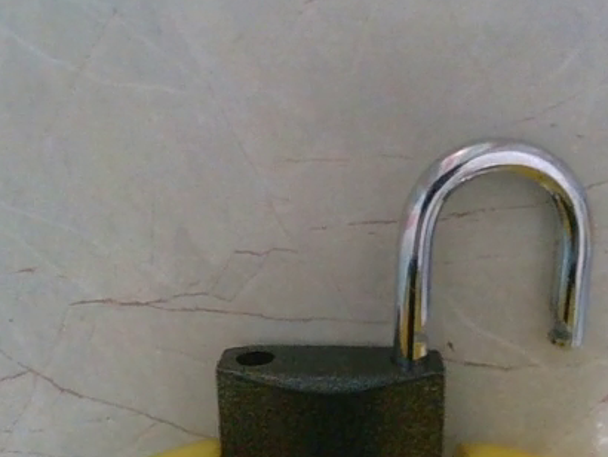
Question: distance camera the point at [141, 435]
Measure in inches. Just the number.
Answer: 3.8

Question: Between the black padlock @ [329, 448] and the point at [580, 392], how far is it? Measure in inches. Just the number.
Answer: 1.5

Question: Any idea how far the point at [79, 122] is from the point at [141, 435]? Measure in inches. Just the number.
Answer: 2.0

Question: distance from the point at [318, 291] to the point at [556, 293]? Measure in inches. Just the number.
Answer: 1.4

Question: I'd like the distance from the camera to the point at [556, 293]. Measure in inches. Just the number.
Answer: 3.2

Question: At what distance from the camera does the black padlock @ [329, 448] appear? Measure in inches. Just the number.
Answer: 3.0

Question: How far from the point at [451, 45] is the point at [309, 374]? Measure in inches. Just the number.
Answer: 1.9

